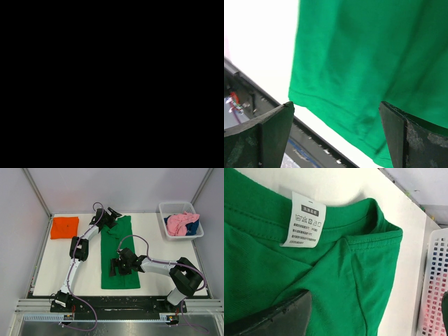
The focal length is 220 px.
Prompt: please estimate depth for the spot at pixel x=323, y=192
Response: 15.2cm.

Prompt: Estimate depth: the white neck label @ x=304, y=219.
Response: About 13.1cm from the camera.

Prompt: i need the depth for the spot at pixel x=314, y=172
Response: It's roughly 14.3cm from the lens.

Prompt: What's the z-distance of the spot at pixel x=277, y=218 from the camera?
Response: The depth is 12.1cm.

Prompt: camera to the spot at pixel x=312, y=184 distance pls
Response: 14.2cm.

Prompt: distance camera the spot at pixel x=424, y=305
Response: It's about 45.6cm away.

Prompt: Checking: how far is the spot at pixel x=292, y=307 from my camera right now?
Response: Around 12.2cm.

